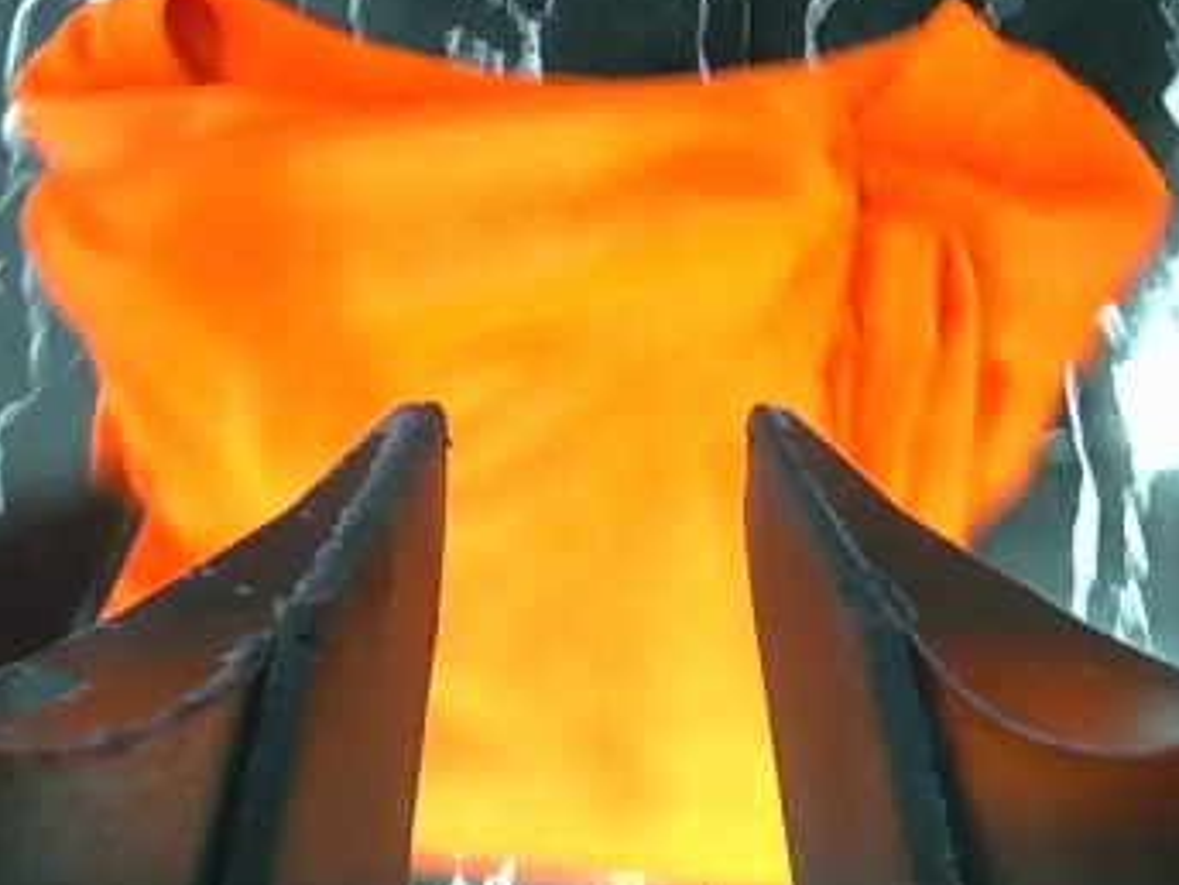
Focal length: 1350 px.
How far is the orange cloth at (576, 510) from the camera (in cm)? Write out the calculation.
Actual size ≈ 17.2 cm
Edge pixels: (561, 881), (594, 79)
Size in pixels = √((594 − 561)² + (881 − 79)²) = 803 px
Depth = focal length × actual size ÷ size in pixels = 1350 × 17.2 ÷ 803 = 28.9 cm
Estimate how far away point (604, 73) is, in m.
0.31
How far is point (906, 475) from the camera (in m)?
0.27
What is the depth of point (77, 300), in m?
0.32
